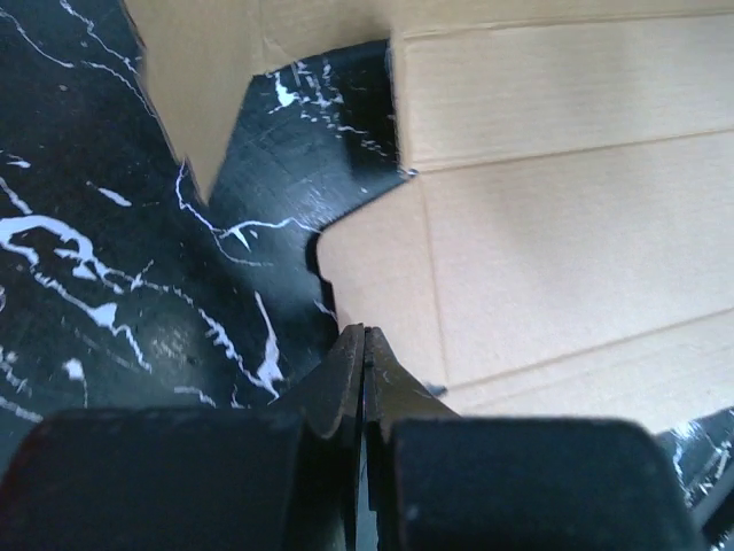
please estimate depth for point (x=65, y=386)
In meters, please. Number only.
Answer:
0.15
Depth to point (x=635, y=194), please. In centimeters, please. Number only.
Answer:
21
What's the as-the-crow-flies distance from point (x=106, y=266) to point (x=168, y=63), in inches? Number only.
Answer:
3
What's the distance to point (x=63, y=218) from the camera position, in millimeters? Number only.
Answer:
144
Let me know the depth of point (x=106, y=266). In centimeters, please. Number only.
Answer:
15
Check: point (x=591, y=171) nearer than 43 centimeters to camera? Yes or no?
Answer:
yes
